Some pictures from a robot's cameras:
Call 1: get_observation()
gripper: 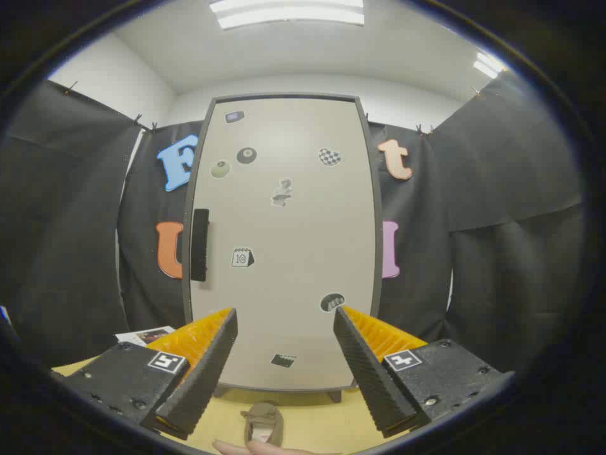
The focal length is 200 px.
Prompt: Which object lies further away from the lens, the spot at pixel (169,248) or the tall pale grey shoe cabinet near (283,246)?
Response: spot at pixel (169,248)

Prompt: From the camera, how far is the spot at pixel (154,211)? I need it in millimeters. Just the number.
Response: 961

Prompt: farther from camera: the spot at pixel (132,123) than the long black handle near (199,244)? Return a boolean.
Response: True

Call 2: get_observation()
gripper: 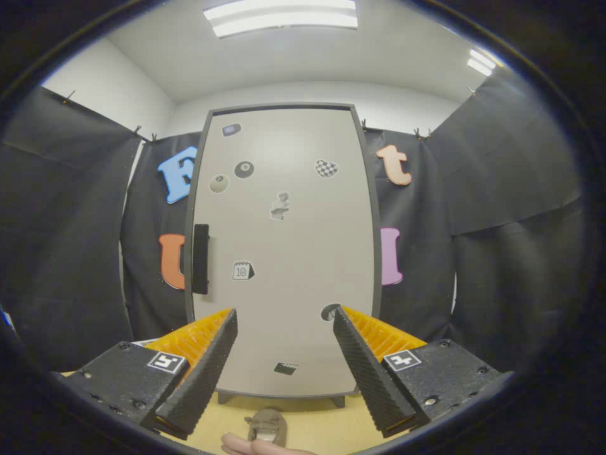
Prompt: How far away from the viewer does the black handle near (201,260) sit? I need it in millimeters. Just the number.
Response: 404

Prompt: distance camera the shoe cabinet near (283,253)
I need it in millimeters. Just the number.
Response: 419

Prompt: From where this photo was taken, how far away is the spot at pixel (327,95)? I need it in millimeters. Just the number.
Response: 1668

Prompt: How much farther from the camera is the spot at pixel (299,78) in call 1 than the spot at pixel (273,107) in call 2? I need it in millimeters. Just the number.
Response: 1141

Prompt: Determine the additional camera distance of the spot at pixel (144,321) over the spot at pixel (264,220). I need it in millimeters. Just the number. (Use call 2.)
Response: 389

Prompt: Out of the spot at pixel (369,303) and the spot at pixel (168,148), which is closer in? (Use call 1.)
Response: spot at pixel (369,303)

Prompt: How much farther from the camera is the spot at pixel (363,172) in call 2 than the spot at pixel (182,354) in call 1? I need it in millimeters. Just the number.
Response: 397

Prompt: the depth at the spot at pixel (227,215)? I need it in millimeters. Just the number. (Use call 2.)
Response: 432

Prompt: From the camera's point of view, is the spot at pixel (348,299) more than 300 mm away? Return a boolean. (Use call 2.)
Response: True

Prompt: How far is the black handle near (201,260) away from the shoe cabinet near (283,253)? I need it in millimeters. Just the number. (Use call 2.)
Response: 186

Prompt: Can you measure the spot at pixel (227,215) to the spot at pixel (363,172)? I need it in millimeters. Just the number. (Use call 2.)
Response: 341

